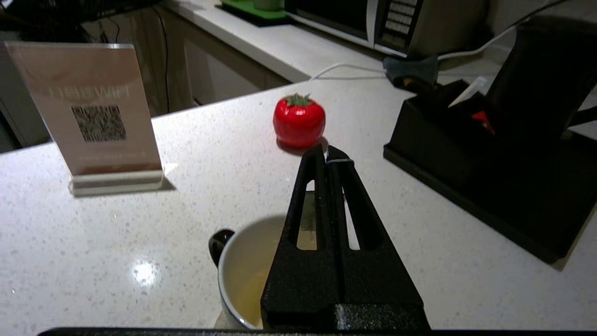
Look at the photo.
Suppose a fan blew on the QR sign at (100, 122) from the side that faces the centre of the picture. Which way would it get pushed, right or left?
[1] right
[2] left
2
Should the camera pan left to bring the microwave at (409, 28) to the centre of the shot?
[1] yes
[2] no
2
